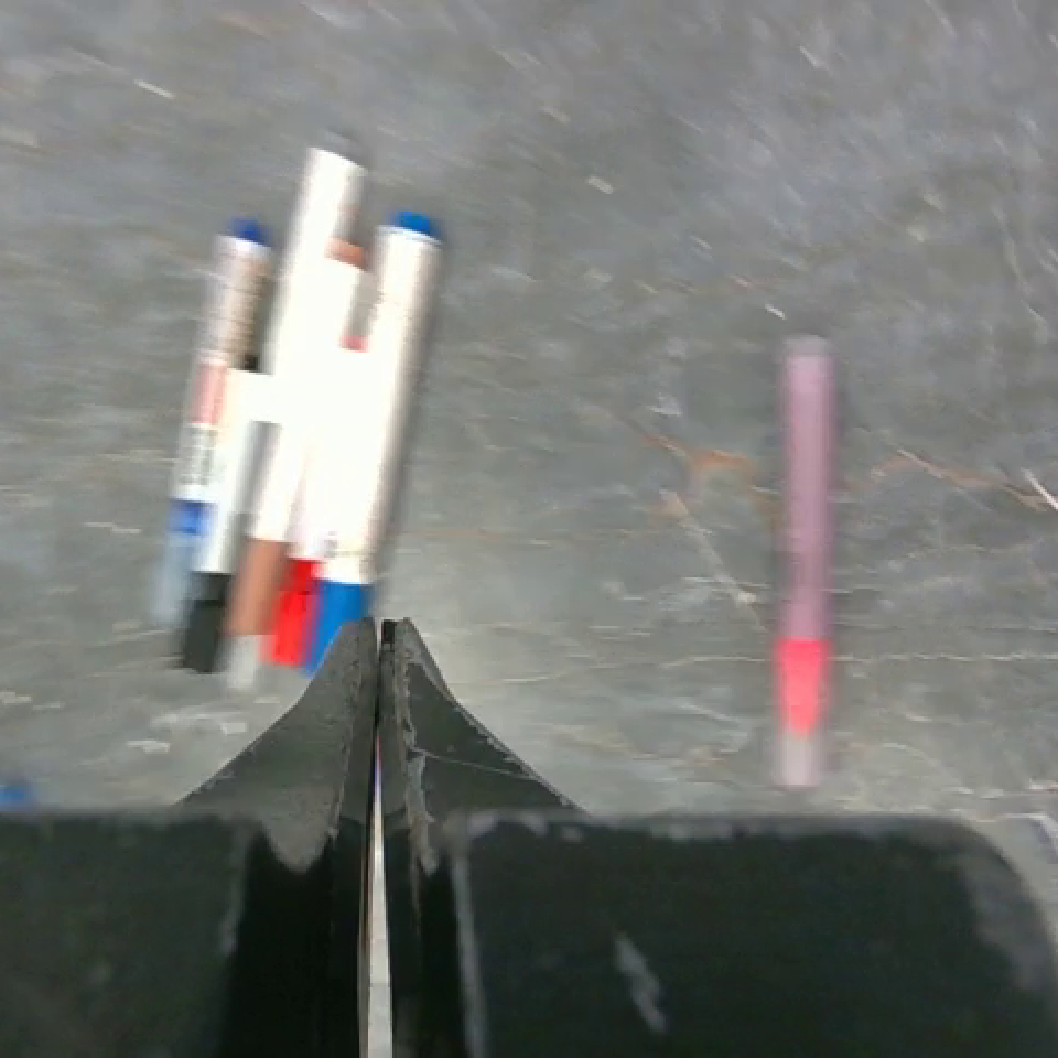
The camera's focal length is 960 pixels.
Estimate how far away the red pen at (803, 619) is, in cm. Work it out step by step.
Actual size: about 12.2 cm
Opposite edges: (801, 786), (808, 338)
Apparent size = sqrt((808 - 801)^2 + (786 - 338)^2) = 448 px
Distance from the camera = focal length * actual size / apparent size = 960 * 12.2 / 448 = 26.1 cm
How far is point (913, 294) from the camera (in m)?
0.251
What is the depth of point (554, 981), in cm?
3.1
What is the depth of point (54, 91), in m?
0.346
